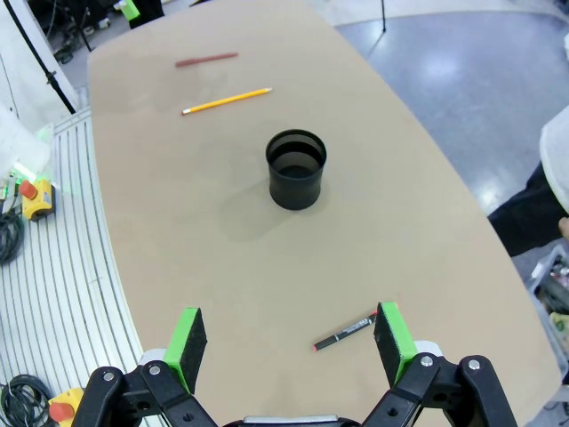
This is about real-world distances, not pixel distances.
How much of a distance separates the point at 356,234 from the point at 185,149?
1.087ft

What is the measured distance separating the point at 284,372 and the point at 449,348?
9.74 inches

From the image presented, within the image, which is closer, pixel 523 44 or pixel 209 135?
pixel 209 135

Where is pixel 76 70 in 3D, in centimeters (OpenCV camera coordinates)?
(-168.7, -122.1, 204.6)

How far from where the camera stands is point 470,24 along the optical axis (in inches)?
89.17

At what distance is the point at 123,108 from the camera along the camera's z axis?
59.8 centimetres

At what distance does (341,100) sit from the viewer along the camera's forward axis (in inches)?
23.33

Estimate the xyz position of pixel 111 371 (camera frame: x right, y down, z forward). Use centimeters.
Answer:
(-5.9, 5.1, 9.1)

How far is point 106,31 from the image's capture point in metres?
2.183

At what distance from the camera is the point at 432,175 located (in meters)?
0.527

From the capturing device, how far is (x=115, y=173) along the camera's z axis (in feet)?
1.765

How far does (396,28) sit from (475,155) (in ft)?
4.141

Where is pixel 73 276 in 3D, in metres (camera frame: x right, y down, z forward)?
(-0.466, 0.122, 0.602)

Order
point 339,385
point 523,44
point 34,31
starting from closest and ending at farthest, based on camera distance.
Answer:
point 339,385 < point 34,31 < point 523,44

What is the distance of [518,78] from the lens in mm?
1997

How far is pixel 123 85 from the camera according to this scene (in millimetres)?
626

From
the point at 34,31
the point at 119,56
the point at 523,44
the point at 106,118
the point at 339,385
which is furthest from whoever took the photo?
the point at 523,44

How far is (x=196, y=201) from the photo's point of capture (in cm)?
51.4

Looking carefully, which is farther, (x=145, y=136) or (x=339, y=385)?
(x=145, y=136)

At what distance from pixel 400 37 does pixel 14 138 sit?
2488 millimetres

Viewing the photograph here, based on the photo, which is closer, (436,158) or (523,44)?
(436,158)

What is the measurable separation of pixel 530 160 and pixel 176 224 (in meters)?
2.181

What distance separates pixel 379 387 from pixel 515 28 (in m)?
3.787
